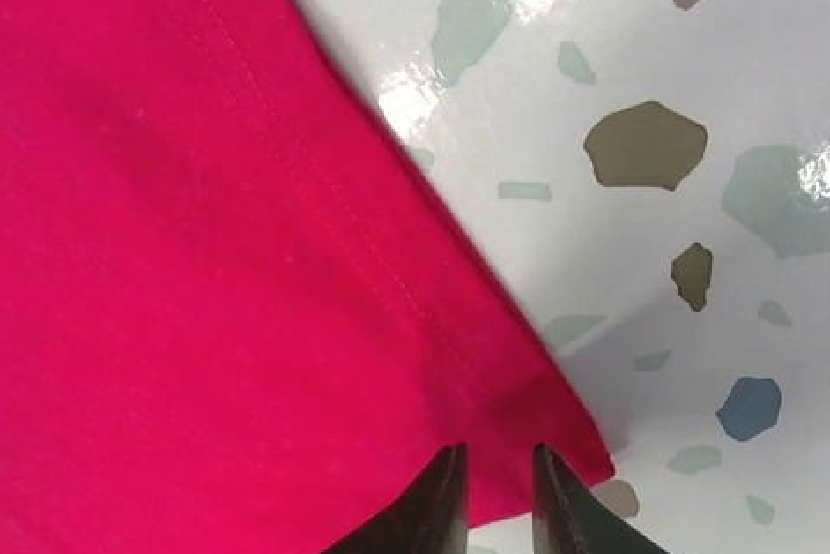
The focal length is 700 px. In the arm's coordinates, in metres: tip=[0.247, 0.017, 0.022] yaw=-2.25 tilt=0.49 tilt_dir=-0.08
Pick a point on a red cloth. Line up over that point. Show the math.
Red cloth: at (217, 323)
Where the gripper would land: (515, 430)
Offset right in the picture ≈ -0.075 m
Offset up in the picture ≈ 0.019 m
Picture right, in the arm's axes = (cos(yaw), sin(yaw)) = (cos(-2.25), sin(-2.25)) = (-0.628, -0.778)
Picture up, in the arm's axes = (-sin(yaw), cos(yaw)) = (0.778, -0.628)
Move = offset right · picture right + offset up · picture up = -0.075 · (-0.628, -0.778) + 0.019 · (0.778, -0.628) = (0.062, 0.046) m
New position = tip + move = (0.247, 0.017) + (0.062, 0.046) = (0.309, 0.063) m
Length of the move = √(0.062² + 0.046²) = 0.077 m
Lined up before moving (within 0.02 m)? 0.077 ≥ 0.02, so no
